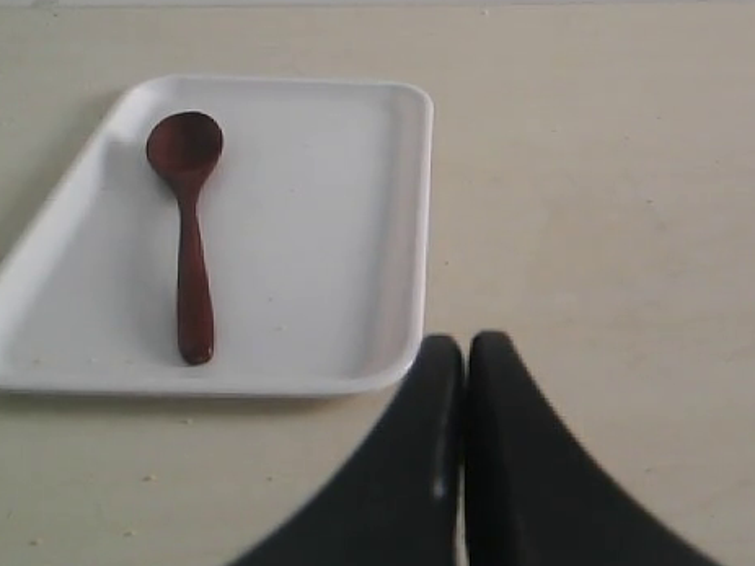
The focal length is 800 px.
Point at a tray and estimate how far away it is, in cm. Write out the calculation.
Position in the image: (330, 227)
Edges: (25, 231), (426, 245)
Apparent span = sqrt((426 - 25)^2 + (245 - 231)^2) = 401 px
Actual span: about 19.7 cm
Distance from the camera = focal length * actual span / apparent span = 800 * 19.7 / 401 = 39.3 cm
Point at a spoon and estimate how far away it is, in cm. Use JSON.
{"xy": [188, 227], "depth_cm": 41.4}
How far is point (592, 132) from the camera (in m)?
0.52
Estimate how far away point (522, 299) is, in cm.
38.8
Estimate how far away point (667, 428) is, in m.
0.33
